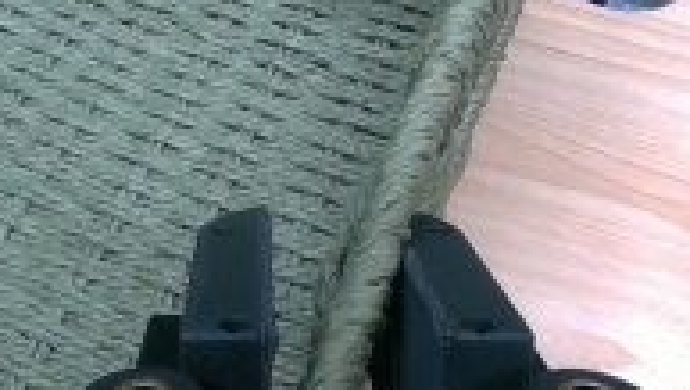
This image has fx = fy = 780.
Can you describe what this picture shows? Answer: Two black gripper fingers are positioned on either side of the rim of a woven, greenish-grey basket on a light wooden surface.
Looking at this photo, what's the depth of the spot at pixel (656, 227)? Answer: In camera coordinates, the spot at pixel (656, 227) has a depth of 24.0 cm.
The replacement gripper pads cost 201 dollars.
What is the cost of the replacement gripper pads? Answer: 201 dollars
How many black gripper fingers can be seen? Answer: Two
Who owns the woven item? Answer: Can't tell from the photo
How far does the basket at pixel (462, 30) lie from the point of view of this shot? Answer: Relative to the camera, the basket at pixel (462, 30) sits at a depth of 14.6 cm.
